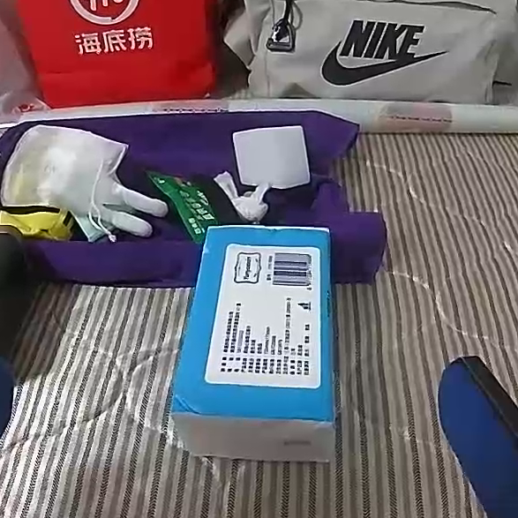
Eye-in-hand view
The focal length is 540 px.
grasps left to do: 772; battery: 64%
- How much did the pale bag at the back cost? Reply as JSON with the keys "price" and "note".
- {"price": null, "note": "The photo can't show what the bag cost."}
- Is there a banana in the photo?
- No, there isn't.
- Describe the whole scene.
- A blue and white box with a printed label sits on a striped, quilted fabric surface. Behind it, a purple cloth holds a white glove and several other small items, with a red bag and a pale Nike bag at the back. Dark and blue gripper parts show at the left and right edges.
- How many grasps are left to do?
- There are 772 grasps left to do.
- Estimate the blue tissue pack near x=259, y=341's real width, not how big it looks in the image. Report lengths in mm.
- Just about 90mm.
